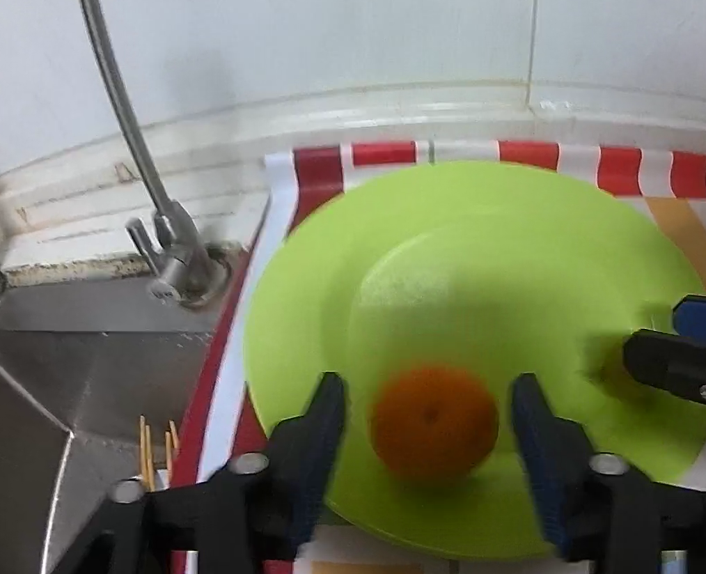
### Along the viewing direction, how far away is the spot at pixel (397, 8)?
21.4 cm

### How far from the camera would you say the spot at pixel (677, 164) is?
23.5 cm

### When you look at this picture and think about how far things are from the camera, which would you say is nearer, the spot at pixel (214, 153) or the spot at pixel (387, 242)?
The spot at pixel (387, 242)

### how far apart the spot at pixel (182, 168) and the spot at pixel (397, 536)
27.8 cm

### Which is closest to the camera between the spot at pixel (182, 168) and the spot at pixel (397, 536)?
The spot at pixel (397, 536)

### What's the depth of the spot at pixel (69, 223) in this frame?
32.8 cm

